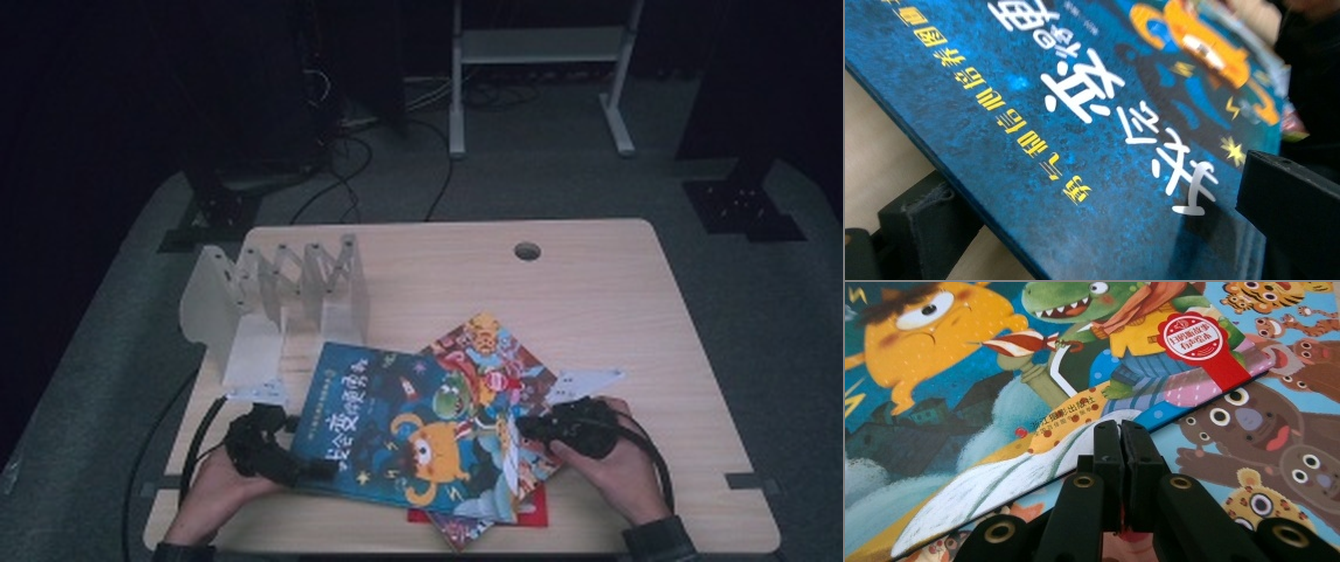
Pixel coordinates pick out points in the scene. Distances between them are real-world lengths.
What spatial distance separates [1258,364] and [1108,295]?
0.310ft

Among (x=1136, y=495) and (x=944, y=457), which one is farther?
(x=944, y=457)

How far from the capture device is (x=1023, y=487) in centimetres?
9.1

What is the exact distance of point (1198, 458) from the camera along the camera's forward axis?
0.363 feet

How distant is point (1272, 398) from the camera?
0.12 metres

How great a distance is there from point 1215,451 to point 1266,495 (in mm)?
25

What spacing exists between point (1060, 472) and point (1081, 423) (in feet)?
0.07

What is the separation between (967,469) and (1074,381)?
0.06m

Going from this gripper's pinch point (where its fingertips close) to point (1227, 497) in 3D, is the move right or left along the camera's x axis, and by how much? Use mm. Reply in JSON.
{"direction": "right", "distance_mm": 46}

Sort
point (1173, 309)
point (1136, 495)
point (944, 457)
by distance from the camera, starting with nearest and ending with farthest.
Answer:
point (1136, 495) → point (944, 457) → point (1173, 309)

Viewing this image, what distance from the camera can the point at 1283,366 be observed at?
0.13 m

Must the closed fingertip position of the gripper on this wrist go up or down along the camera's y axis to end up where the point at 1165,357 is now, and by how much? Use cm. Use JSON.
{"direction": "up", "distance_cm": 3.8}

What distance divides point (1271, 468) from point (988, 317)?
16.3 centimetres

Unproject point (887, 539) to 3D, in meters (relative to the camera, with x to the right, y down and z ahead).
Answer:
(-0.068, 0.039, 0.084)

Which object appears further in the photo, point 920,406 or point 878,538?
point 920,406

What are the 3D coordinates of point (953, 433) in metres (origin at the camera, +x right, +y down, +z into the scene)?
(-0.055, 0.005, 0.101)

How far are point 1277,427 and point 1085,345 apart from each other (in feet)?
0.32

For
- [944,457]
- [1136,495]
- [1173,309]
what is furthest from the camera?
[1173,309]

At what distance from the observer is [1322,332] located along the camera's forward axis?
14.2 cm

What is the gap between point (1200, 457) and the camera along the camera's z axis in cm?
11.1

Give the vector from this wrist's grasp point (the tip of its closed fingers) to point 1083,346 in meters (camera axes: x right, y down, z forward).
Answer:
(-0.013, -0.045, 0.018)

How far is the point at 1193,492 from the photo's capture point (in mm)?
60

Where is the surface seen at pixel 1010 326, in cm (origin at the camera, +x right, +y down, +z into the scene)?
(-4.5, -5.3, 14.0)

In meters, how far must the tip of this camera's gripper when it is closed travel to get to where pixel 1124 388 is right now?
0.02

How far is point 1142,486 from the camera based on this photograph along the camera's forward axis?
6.8 cm

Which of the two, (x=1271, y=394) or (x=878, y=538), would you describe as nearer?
(x=878, y=538)

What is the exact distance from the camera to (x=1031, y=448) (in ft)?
0.32
